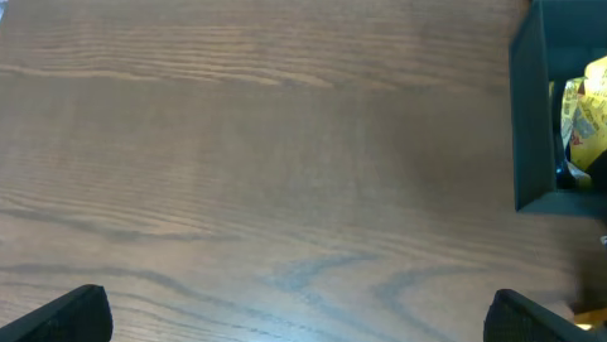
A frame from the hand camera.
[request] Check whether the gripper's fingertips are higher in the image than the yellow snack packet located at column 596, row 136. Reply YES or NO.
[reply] NO
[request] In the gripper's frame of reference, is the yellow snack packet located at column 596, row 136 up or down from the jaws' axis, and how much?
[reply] down by 6.5 centimetres
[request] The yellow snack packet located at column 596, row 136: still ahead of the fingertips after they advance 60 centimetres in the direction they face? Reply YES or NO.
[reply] NO
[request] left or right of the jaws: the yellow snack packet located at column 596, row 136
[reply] right
